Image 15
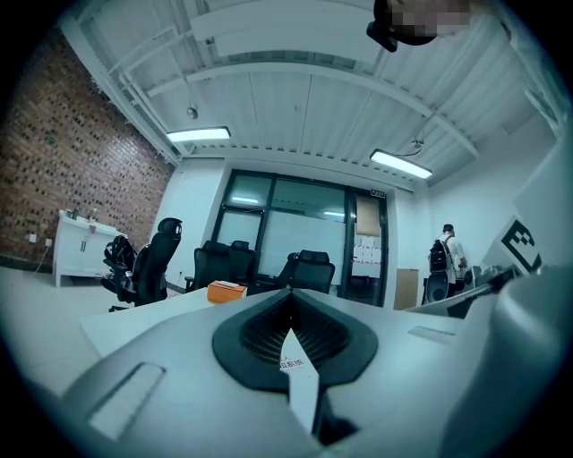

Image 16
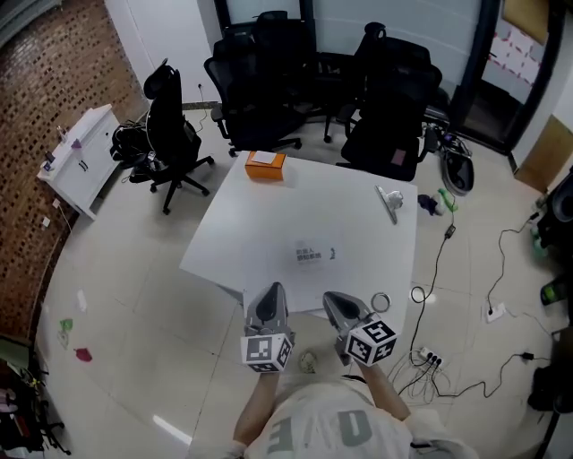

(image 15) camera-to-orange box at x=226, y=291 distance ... 1.6 feet.
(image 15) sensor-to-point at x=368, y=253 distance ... 7.8 feet.
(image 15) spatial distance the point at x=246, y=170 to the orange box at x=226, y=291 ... 8.9 feet.
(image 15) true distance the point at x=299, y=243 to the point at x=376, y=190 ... 6.7 feet.
